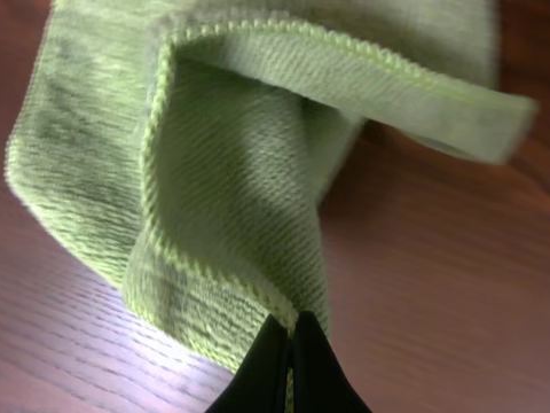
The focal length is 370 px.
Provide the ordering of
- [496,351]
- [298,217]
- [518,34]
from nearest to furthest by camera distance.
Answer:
[298,217] → [518,34] → [496,351]

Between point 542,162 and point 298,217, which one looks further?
point 542,162

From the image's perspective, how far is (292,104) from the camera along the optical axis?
0.138m

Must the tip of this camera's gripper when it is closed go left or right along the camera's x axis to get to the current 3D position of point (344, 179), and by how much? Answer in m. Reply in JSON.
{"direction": "right", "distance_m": 0.029}

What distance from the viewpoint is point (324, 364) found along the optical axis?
65mm

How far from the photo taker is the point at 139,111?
0.549ft

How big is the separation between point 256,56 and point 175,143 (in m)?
0.040

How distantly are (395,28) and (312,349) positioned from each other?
0.458 feet

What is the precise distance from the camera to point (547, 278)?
0.170 meters

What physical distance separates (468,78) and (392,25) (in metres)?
0.039

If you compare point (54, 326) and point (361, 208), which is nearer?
point (361, 208)

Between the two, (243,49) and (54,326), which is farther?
(54,326)

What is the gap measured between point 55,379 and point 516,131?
257 millimetres

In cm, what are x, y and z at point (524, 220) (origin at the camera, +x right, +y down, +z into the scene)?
(11.6, 0.7, 16.7)

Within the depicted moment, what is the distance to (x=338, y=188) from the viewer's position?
6.80 inches

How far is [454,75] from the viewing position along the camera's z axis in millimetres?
154

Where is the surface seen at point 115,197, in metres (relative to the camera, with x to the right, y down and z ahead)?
(-0.071, -0.004, 0.167)

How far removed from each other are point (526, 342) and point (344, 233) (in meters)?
0.104

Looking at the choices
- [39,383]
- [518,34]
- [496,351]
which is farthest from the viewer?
[39,383]

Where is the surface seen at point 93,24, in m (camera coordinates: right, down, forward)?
(-0.080, -0.081, 0.166)

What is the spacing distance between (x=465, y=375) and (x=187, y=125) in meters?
0.176

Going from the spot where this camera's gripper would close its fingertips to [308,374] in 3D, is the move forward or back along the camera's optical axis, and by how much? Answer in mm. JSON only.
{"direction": "back", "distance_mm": 32}

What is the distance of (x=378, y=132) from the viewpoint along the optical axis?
0.168m

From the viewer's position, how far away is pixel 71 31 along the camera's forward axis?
167mm

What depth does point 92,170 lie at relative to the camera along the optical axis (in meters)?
0.167

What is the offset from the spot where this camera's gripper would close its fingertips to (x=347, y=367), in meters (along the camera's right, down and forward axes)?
(0.034, 0.047, 0.091)

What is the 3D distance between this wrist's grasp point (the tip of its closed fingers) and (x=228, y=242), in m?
0.035
